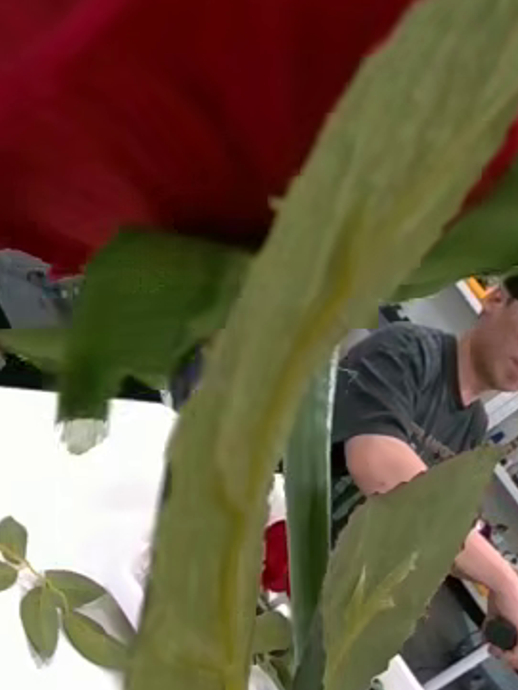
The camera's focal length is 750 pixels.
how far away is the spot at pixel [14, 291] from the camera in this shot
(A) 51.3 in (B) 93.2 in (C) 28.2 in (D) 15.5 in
B
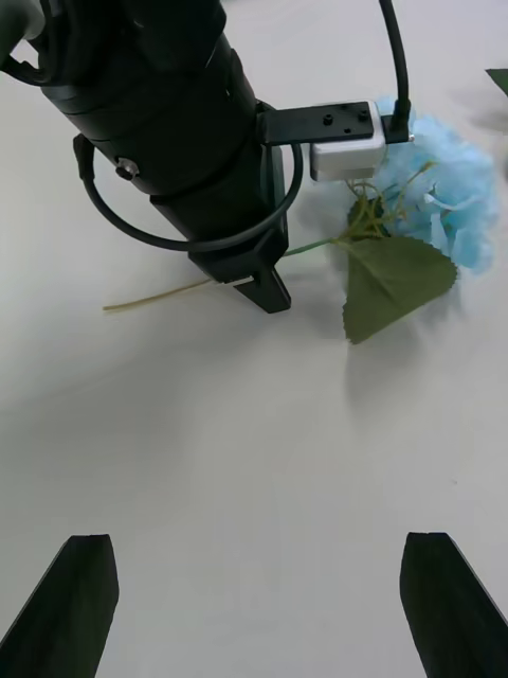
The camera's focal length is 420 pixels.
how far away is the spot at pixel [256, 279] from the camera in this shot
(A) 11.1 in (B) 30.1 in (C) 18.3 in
A
